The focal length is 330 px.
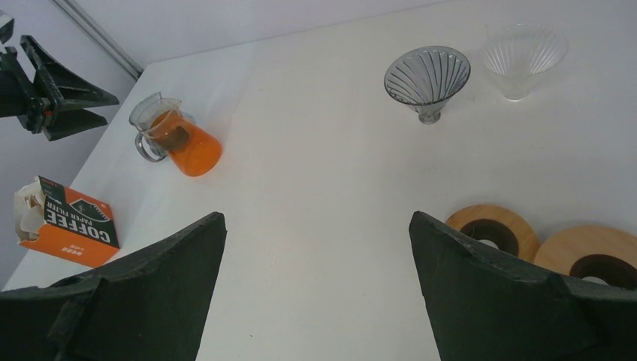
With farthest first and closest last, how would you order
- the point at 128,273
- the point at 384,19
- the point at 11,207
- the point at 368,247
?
the point at 11,207
the point at 384,19
the point at 368,247
the point at 128,273

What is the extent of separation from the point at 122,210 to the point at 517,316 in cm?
71.0

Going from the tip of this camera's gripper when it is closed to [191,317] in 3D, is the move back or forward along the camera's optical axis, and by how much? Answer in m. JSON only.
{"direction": "back", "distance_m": 0.042}

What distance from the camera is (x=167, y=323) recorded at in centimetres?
9.1

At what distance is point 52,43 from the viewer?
2.555 feet

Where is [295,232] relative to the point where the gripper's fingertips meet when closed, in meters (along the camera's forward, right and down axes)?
(0.318, -0.036, 0.057)

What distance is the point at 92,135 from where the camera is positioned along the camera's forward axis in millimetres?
858

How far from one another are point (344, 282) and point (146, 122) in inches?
18.35

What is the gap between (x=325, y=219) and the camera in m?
0.462

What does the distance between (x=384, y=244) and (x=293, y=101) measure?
33.6cm

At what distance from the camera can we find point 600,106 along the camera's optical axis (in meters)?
0.407

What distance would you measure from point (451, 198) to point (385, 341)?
19.1cm

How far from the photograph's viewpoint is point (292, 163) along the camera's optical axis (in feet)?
1.763

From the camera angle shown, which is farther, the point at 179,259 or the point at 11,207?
the point at 11,207

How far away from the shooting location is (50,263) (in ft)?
2.039

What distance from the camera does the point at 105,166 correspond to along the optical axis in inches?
28.84

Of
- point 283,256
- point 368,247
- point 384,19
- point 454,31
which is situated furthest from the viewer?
point 384,19

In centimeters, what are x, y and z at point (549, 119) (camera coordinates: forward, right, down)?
(42.1, 30.0, -8.0)

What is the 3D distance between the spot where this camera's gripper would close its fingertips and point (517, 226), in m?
0.292

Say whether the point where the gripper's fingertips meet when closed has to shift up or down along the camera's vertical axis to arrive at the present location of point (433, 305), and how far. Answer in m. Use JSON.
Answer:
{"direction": "down", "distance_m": 0.029}

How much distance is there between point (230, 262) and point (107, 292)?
0.435 metres

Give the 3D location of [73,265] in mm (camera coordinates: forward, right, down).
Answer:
(597, -463, 157)

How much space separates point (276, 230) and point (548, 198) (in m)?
0.353

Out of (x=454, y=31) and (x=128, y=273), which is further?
(x=454, y=31)

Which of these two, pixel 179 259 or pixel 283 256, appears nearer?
pixel 179 259

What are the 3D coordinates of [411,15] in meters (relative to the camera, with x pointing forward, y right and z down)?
(0.631, 0.176, -0.324)

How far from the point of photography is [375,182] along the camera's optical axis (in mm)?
465
